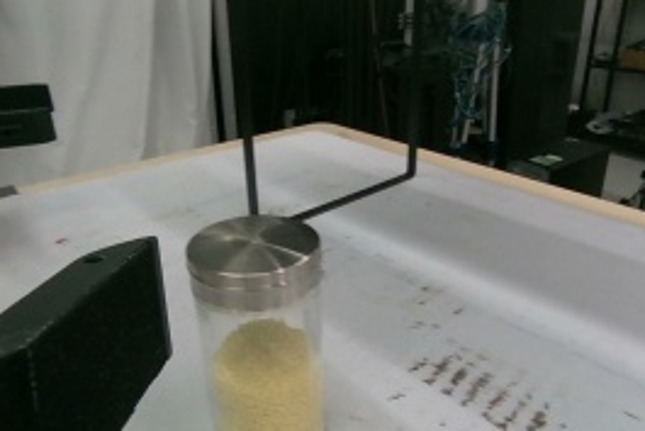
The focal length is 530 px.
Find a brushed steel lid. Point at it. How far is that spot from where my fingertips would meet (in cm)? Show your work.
Where the fingertips would meet: pixel (416, 253), depth ≈ 11.2 cm
Brushed steel lid: pixel (254, 254), depth ≈ 18.8 cm
Forward = object depth - fingertip depth = 18.8 - 11.2 = 7.6 cm
Right of the fingertips ≈ -5.1 cm
Down from the fingertips ≈ 0.5 cm
Distance = √(forward² + right² + down²) = √(7.6² + (-5.1)² + 0.5²) = 9.2 cm
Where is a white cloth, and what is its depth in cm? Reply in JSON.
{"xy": [71, 10], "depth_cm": 152.6}
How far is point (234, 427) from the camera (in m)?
0.206
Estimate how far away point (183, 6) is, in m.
1.679
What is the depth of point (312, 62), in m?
2.155
